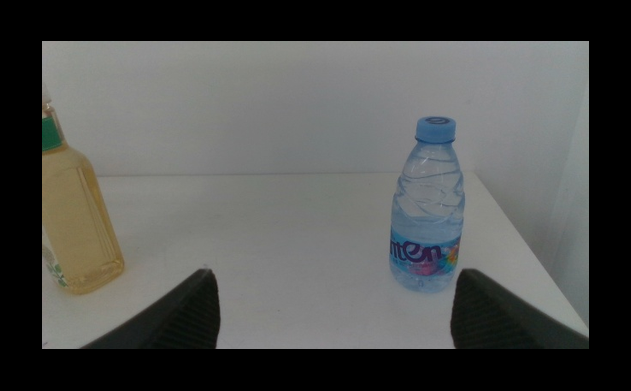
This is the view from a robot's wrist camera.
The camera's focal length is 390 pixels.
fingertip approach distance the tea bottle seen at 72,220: 23.1cm.
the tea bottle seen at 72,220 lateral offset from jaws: Left: 23.5cm.
